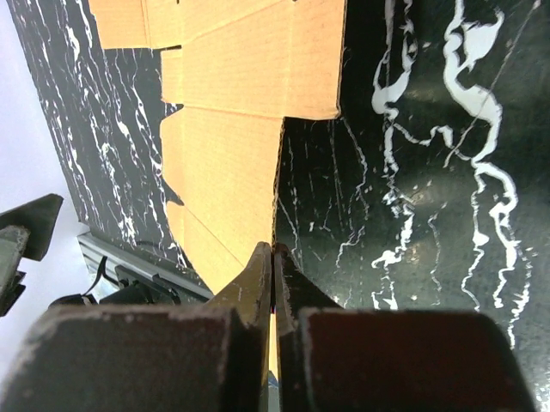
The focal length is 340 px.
Q: Compute the depth of the spot at (184, 257) in camera coordinates.
A) 41.7 cm
B) 25.4 cm
A: A) 41.7 cm
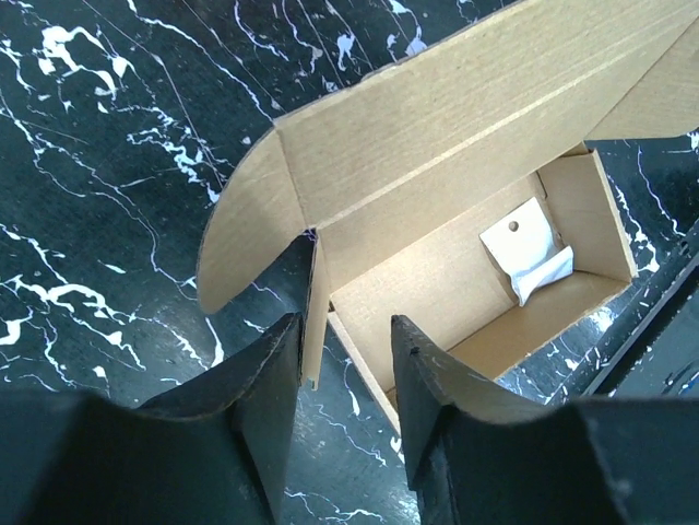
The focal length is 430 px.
Q: Compute the depth of the spot at (577, 187) in camera coordinates.
A) 13.5 cm
B) 27.2 cm
A: B) 27.2 cm
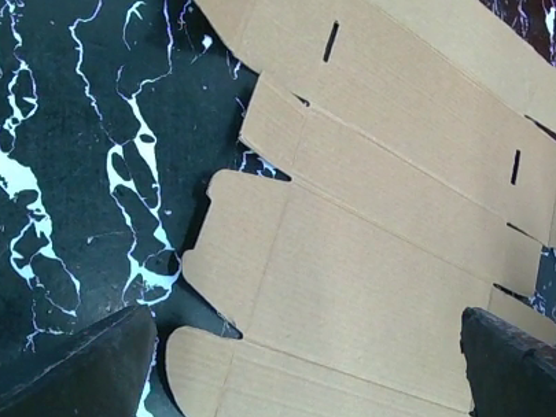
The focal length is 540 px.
Q: Compute the depth of the spot at (283, 147) in camera coordinates.
A) 65.0 cm
B) 30.2 cm
A: B) 30.2 cm
